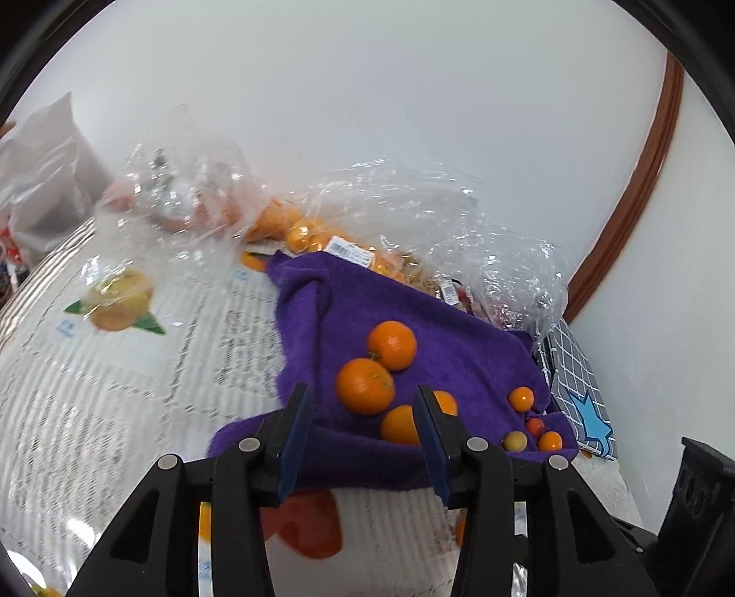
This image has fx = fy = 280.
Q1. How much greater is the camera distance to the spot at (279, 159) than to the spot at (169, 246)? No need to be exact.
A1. 14 centimeters.

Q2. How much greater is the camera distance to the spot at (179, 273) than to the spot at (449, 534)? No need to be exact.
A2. 6 centimeters.

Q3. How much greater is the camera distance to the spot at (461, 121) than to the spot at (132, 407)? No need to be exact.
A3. 24 centimeters.

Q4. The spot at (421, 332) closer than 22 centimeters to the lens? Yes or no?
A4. No.

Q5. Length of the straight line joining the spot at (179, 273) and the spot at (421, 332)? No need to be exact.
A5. 27 centimeters.

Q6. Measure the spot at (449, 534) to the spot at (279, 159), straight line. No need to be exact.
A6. 46 centimeters.

